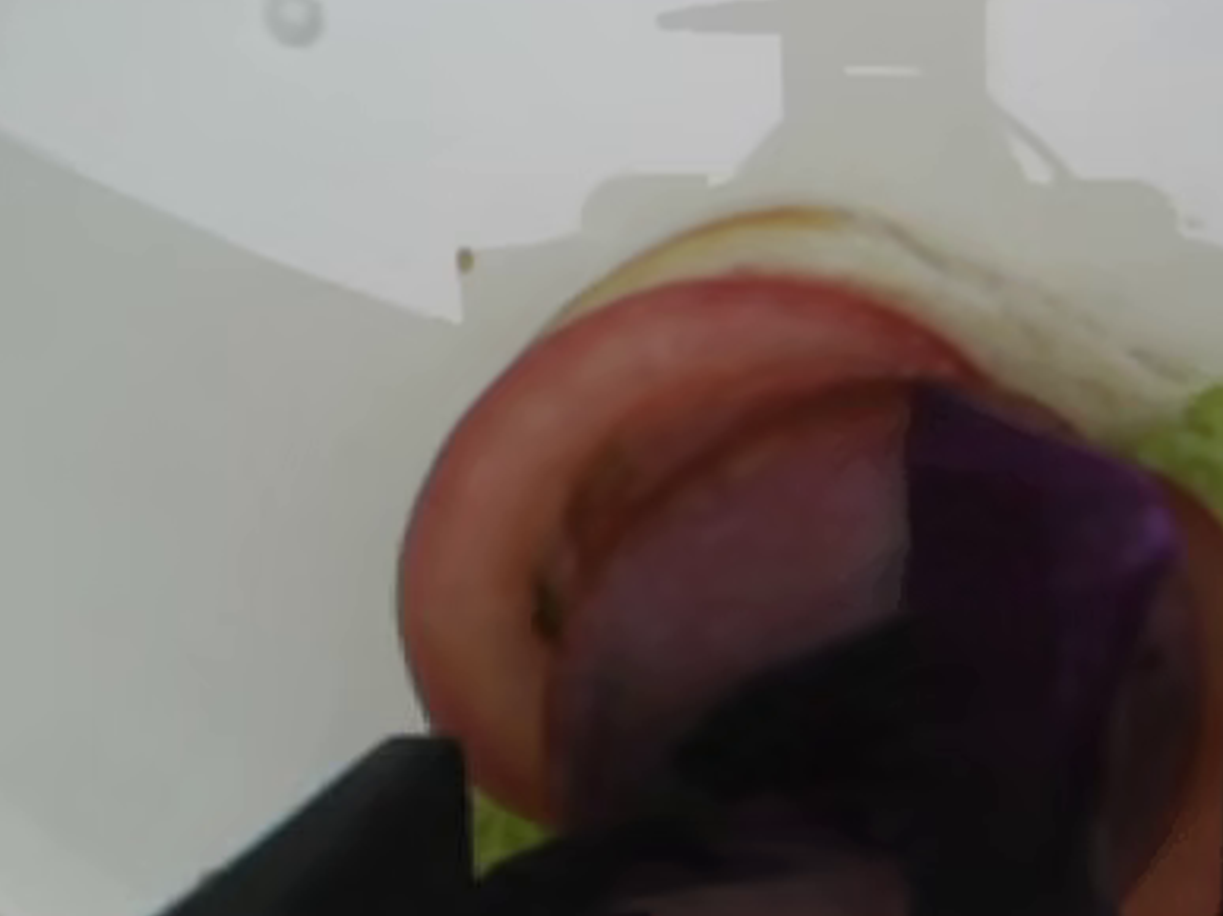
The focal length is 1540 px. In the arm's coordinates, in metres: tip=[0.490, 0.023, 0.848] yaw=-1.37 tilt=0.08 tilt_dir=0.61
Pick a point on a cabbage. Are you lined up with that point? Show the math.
Cabbage: at (993, 718)
Where the gripper would land: (852, 793)
Offset right in the image ≈ 0.011 m
Offset up in the image ≈ 0.009 m
Image right, in the arm's axes = (cos(yaw), sin(yaw)) = (cos(-1.37), sin(-1.37)) = (0.199, -0.980)
Image up, in the arm's axes = (-sin(yaw), cos(yaw)) = (0.980, 0.199)
Move = offset right · image right + offset up · image up = 0.011 · (0.199, -0.980) + 0.009 · (0.980, 0.199) = (0.011, -0.009) m
Goal = tip + move = (0.490, 0.023) + (0.011, -0.009) = (0.501, 0.014) m
Length of the move = √(0.011² + (-0.009)²) = 0.014 m
Lined up (within 0.02 m)? 0.014 < 0.02, so yes
